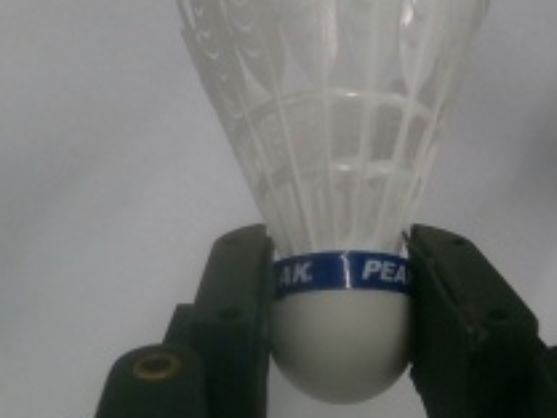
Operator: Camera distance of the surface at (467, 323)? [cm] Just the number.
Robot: 7.2
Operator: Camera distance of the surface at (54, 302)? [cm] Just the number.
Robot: 20.4
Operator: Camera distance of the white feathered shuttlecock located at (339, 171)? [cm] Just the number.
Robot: 8.1
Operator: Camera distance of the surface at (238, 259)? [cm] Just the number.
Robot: 9.0
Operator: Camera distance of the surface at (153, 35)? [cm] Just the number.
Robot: 26.5
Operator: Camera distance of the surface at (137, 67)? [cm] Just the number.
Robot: 25.5
